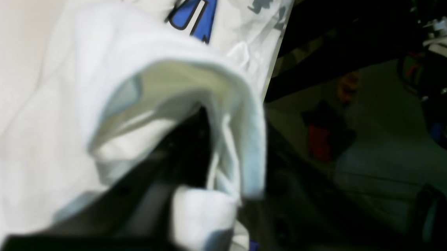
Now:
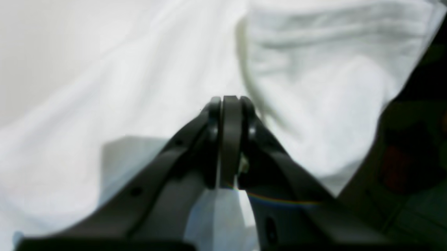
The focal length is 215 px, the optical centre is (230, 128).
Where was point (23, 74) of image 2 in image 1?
out of view
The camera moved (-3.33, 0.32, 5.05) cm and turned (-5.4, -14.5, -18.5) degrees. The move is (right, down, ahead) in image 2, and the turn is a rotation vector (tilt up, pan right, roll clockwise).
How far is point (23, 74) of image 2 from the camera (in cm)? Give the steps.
Same point in image 1: out of view, so can't triangulate
Estimated depth ≈ 10.4 cm
